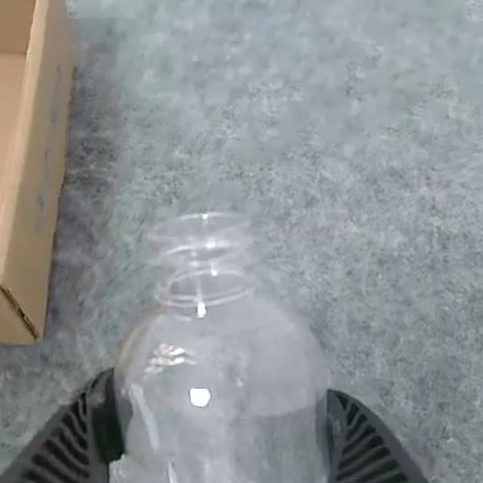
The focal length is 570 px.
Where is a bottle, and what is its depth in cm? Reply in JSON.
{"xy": [221, 372], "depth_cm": 12.7}
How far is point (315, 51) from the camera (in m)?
0.317
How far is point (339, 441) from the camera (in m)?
0.111
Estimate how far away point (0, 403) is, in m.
0.225
